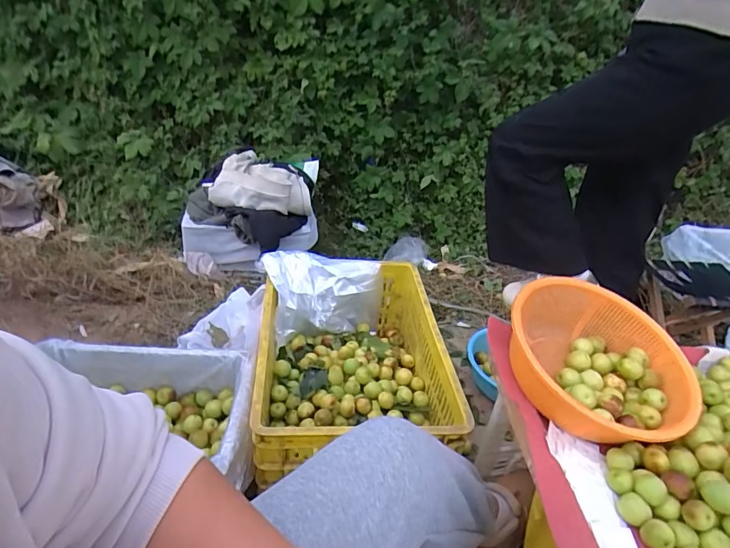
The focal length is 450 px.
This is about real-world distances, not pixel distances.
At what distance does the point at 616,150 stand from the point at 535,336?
19.11 inches

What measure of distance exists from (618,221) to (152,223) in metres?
1.53

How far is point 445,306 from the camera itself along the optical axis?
1488mm

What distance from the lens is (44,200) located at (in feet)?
5.40

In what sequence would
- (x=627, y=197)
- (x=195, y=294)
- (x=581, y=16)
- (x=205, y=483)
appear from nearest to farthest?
1. (x=205, y=483)
2. (x=627, y=197)
3. (x=195, y=294)
4. (x=581, y=16)

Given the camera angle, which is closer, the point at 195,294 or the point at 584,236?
the point at 584,236

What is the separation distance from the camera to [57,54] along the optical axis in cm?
157.4

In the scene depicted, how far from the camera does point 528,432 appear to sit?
582mm

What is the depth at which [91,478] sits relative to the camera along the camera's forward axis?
26.9cm

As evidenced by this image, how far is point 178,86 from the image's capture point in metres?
1.64

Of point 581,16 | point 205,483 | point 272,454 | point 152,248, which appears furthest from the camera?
point 581,16

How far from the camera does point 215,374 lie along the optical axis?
90.9 centimetres

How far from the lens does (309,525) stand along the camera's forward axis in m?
0.43

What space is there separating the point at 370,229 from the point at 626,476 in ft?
5.09

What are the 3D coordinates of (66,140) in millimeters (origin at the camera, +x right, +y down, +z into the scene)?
(-1093, -487, 1649)

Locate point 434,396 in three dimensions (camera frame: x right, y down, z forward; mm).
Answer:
(142, 249, 918)

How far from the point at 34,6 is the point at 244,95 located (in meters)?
0.72

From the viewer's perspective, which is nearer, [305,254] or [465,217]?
[305,254]

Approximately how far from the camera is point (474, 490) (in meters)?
0.62

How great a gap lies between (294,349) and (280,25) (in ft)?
4.26

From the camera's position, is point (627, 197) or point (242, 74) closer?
point (627, 197)

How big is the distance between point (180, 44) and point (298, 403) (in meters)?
1.26

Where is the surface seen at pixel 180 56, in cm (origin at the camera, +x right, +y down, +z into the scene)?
(-62.5, -73.6, 152.6)
